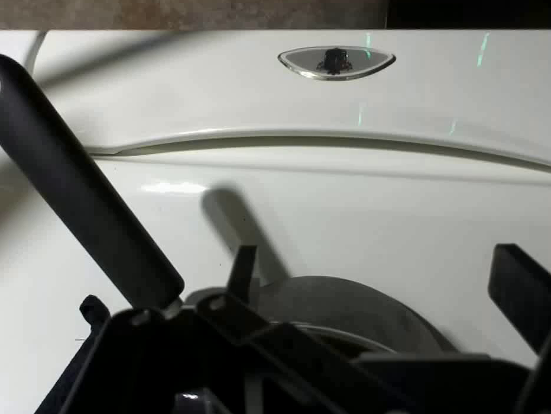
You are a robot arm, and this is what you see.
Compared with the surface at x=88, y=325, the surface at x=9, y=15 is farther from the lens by 891 mm.
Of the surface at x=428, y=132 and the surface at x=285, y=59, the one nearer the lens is the surface at x=428, y=132.
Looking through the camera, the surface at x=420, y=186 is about 302 mm away.
